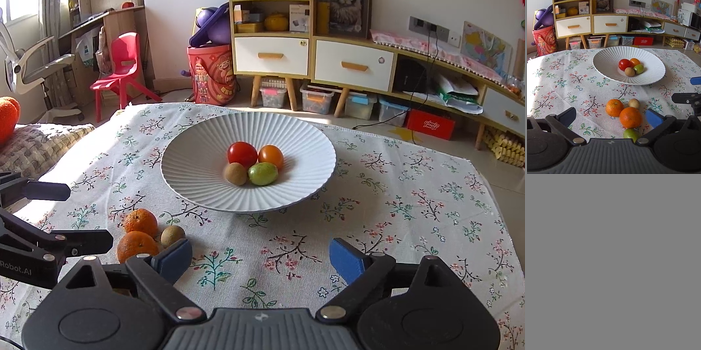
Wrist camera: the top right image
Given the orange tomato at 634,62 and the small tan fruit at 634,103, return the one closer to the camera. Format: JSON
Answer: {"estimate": "small tan fruit"}
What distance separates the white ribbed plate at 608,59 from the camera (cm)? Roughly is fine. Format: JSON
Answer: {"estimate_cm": 34}
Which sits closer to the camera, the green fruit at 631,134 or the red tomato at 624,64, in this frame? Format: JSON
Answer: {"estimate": "green fruit"}
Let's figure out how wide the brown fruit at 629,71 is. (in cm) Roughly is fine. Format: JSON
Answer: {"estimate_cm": 3}
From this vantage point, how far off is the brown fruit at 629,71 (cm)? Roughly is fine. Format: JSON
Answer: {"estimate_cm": 29}
